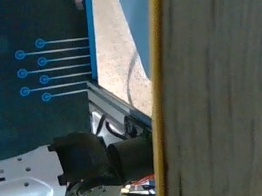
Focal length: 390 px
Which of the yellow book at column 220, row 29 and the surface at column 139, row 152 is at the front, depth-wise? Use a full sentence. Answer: Between the yellow book at column 220, row 29 and the surface at column 139, row 152, the one that comes first in depth is the yellow book at column 220, row 29.
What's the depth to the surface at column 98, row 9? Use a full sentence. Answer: The camera sees the surface at column 98, row 9 at a depth of 729 mm.
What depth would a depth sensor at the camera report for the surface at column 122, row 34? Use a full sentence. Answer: From the viewpoint of this photo, the surface at column 122, row 34 is 645 mm away.
